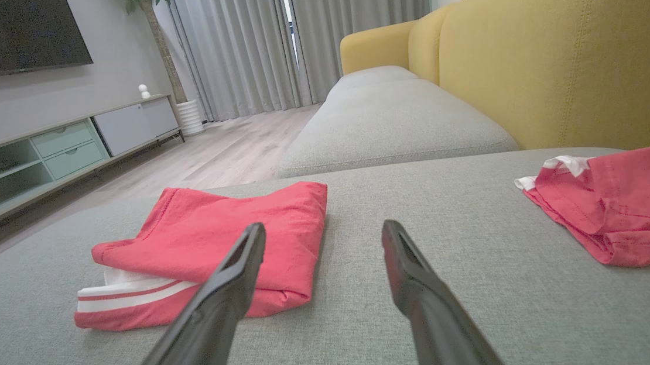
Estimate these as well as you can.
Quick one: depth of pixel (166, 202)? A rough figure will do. approx. 34 cm
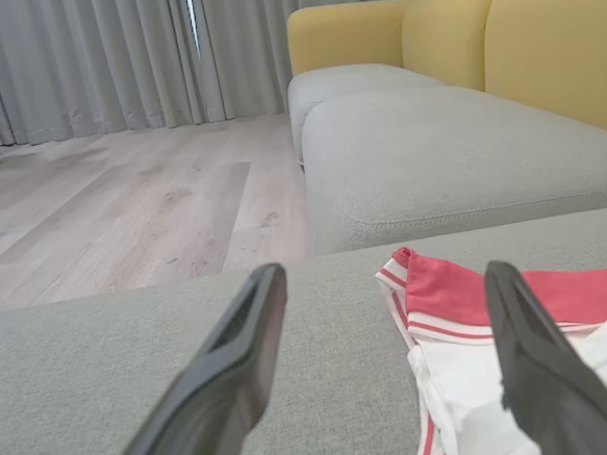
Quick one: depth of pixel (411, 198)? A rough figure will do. approx. 66 cm
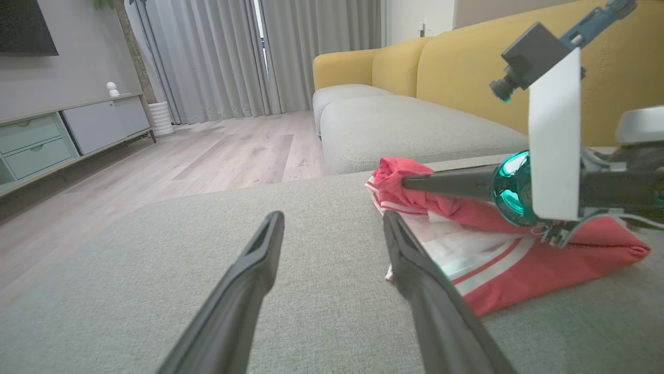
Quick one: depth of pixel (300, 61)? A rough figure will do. approx. 329 cm
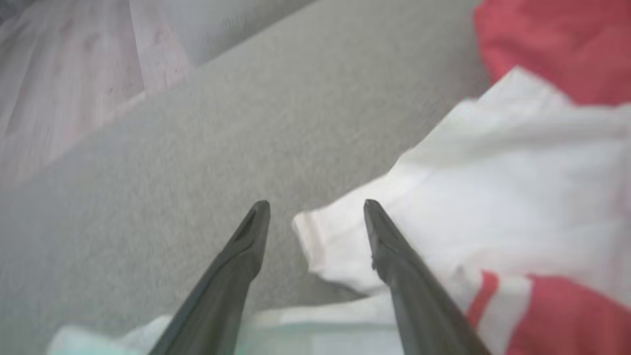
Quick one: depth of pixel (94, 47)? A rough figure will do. approx. 119 cm
